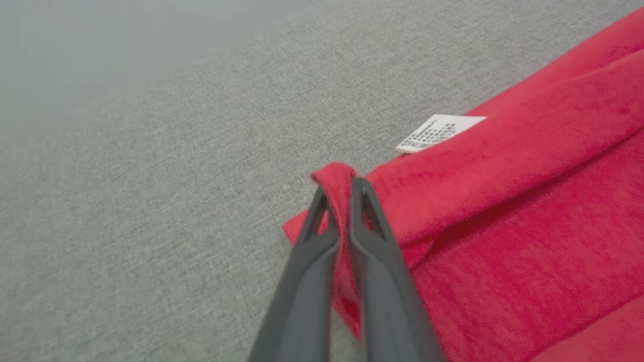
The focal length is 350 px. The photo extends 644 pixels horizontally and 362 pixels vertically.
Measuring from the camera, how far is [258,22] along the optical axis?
56.7 cm

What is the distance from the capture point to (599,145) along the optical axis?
12.3 centimetres

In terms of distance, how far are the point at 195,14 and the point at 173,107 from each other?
367 mm

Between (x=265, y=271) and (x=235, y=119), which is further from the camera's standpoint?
(x=235, y=119)

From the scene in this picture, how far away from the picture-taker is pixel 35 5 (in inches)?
17.64

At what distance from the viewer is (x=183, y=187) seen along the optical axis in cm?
17.9

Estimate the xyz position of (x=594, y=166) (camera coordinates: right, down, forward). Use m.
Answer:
(0.107, -0.005, 0.126)

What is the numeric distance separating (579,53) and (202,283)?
7.76 inches

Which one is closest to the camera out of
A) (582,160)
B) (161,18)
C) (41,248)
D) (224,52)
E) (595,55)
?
(582,160)

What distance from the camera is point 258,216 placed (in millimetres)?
155

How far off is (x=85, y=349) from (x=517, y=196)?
175 mm

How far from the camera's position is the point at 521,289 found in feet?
0.355

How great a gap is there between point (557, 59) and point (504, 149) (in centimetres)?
7.4

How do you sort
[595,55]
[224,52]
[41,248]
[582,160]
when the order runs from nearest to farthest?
1. [582,160]
2. [595,55]
3. [41,248]
4. [224,52]

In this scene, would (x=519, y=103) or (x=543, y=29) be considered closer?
(x=519, y=103)

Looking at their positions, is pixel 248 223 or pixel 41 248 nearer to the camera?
pixel 248 223

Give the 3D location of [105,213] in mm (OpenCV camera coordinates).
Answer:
(-107, 16, 182)

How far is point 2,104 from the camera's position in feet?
1.677

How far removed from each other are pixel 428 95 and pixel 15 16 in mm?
545

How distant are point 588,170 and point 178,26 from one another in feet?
1.844

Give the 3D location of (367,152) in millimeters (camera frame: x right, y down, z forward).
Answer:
(21, -13, 161)

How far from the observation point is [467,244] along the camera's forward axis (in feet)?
0.400

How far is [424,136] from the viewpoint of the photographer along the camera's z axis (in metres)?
0.155
